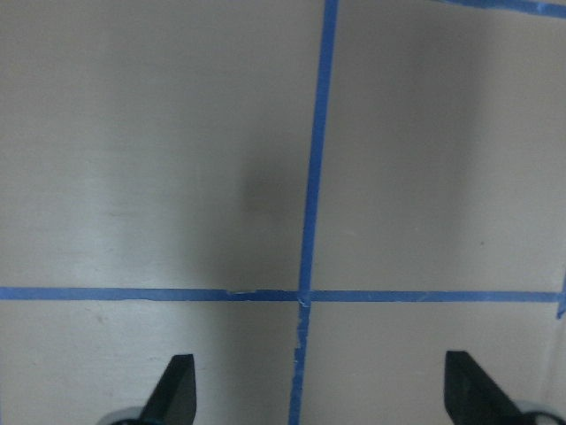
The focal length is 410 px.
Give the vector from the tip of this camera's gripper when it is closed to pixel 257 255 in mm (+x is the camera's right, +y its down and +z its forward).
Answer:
(-35, -24, 168)

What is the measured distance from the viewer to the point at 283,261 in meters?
0.332

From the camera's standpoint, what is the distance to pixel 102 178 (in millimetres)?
301

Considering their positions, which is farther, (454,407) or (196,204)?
(196,204)

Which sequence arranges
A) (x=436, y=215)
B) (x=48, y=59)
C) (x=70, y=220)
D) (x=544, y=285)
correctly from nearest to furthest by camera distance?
(x=48, y=59), (x=70, y=220), (x=436, y=215), (x=544, y=285)

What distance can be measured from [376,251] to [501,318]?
0.139 metres

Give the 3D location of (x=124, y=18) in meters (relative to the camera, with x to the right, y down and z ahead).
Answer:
(-0.111, -0.135, 0.282)

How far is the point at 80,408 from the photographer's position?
0.332 meters

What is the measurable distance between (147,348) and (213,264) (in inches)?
3.45

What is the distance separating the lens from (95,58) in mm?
285

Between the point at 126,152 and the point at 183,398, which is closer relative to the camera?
the point at 183,398

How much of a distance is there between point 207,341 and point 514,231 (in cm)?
27.8

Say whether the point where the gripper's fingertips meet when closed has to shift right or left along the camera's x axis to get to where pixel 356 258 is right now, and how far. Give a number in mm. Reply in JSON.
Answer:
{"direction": "right", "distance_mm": 47}

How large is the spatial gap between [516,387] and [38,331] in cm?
42.4

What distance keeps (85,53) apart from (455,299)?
0.351 metres

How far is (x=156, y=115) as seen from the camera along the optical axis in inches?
11.72

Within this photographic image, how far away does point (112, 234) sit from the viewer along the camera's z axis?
0.309 metres

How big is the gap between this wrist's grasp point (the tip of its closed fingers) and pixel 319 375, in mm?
214

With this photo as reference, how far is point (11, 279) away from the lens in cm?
30.5

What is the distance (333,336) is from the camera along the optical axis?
352mm

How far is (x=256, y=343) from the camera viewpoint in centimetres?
34.3

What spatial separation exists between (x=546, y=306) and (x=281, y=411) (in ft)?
0.850

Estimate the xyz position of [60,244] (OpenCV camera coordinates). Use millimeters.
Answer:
(-168, 23, 306)

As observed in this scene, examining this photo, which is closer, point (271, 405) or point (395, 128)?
point (395, 128)

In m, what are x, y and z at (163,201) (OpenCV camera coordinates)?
(-0.092, -0.010, 0.310)

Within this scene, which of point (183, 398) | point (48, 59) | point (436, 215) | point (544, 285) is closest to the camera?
point (183, 398)

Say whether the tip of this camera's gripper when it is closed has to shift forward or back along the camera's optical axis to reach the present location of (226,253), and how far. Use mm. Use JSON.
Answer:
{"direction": "forward", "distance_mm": 164}
